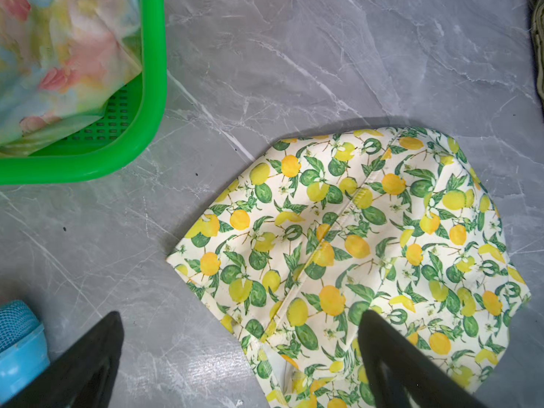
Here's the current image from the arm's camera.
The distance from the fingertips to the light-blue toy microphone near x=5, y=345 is 22.3 cm.
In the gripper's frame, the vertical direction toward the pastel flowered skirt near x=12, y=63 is up.
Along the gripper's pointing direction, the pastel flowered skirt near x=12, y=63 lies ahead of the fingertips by 16.1 cm.
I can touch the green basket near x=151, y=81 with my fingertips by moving 6.7 cm to the left, 6.9 cm up and 12.9 cm forward.
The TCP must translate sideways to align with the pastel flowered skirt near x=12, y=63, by 19.0 cm to the left.
